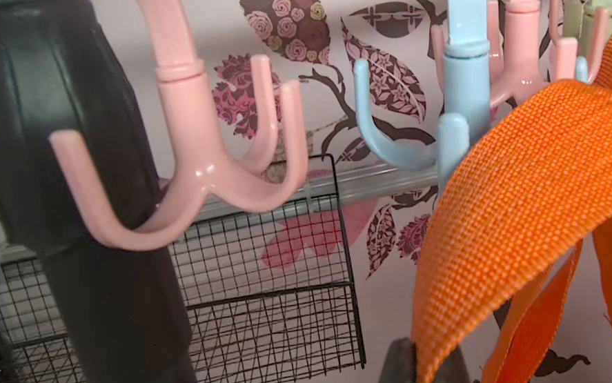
The point at 319,6 has a depth from the camera of 18.9 inches.
The point at 483,154 has a depth from the camera of 4.4 inches.
The point at 92,295 has a depth from the camera of 5.2 inches.
